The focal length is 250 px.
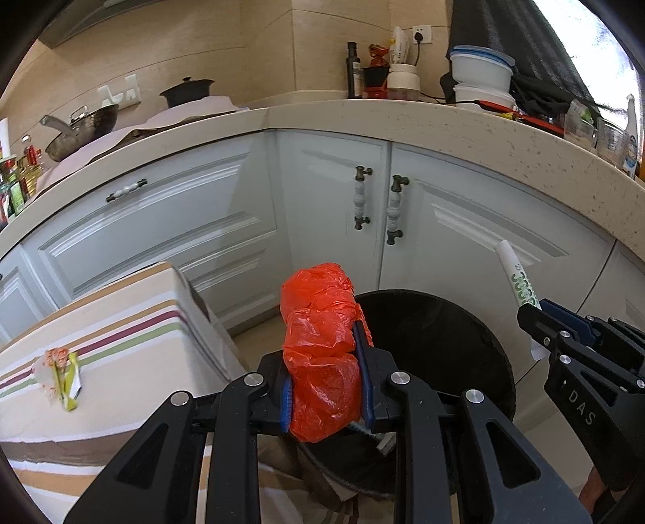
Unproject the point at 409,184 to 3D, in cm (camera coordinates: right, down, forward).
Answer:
(12.7, -13.0, 34.5)

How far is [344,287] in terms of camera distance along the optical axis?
13.3cm

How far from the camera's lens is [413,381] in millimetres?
75

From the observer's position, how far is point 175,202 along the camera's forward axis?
534 mm

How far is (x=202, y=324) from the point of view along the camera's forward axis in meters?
0.318

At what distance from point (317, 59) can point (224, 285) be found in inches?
31.60

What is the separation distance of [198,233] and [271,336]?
49.5 centimetres

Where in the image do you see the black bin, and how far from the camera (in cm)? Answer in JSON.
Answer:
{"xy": [456, 342], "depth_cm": 30.9}

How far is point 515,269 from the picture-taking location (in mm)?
145

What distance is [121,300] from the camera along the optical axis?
24.4cm

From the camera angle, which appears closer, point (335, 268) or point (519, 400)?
point (335, 268)

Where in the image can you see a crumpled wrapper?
(60, 373)

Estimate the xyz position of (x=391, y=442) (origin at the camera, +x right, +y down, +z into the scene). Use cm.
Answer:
(9.5, 25.0, 28.8)

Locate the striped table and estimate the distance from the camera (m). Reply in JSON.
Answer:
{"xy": [132, 318], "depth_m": 0.219}

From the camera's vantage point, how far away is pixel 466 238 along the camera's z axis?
300mm

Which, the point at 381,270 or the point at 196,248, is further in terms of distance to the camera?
the point at 196,248

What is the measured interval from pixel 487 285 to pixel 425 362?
148 mm

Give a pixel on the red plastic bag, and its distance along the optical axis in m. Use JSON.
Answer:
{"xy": [323, 354], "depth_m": 0.093}

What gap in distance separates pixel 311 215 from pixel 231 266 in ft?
1.025

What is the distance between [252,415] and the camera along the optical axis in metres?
0.065

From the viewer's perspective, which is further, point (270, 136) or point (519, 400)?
point (270, 136)
